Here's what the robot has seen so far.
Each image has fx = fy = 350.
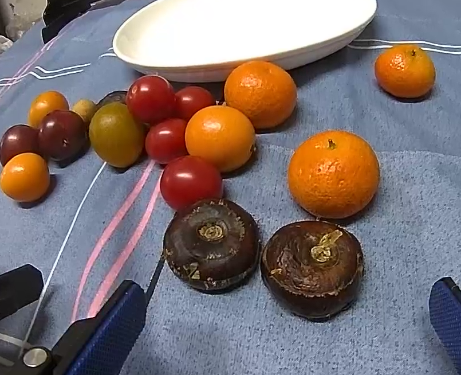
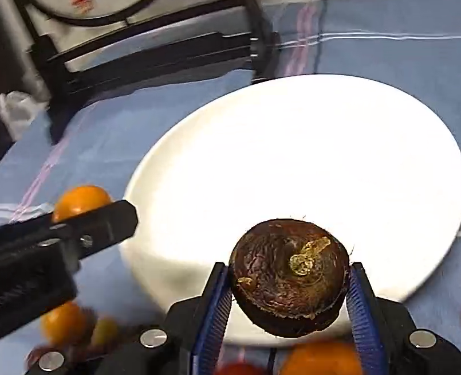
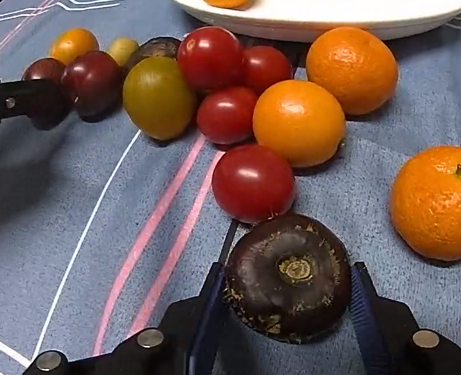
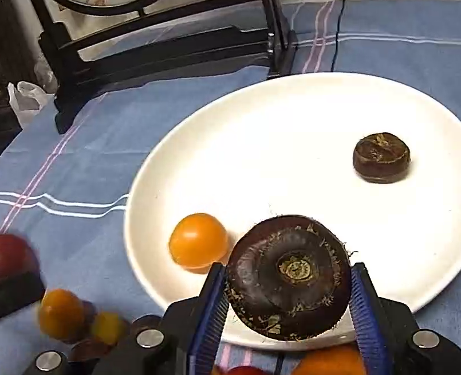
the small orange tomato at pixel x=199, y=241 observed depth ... 212 millimeters
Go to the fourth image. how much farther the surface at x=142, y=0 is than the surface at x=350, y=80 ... 97 millimeters
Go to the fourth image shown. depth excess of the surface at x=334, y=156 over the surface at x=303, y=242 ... 160 millimeters
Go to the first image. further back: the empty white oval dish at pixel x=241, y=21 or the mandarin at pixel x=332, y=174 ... the empty white oval dish
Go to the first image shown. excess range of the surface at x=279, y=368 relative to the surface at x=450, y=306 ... 35 millimeters
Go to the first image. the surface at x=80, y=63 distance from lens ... 387 millimeters
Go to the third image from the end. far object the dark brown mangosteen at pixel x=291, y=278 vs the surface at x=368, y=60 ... the surface at x=368, y=60
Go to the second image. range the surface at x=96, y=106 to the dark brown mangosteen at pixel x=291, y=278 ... 503 millimeters
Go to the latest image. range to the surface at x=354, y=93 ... 299 millimeters
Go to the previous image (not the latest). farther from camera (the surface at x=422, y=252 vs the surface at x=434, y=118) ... the surface at x=434, y=118
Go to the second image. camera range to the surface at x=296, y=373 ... 149 millimeters
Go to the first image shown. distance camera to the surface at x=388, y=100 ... 219 millimeters
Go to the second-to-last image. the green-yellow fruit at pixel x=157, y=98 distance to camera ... 160 millimeters
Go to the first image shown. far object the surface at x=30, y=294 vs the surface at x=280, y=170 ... the surface at x=280, y=170
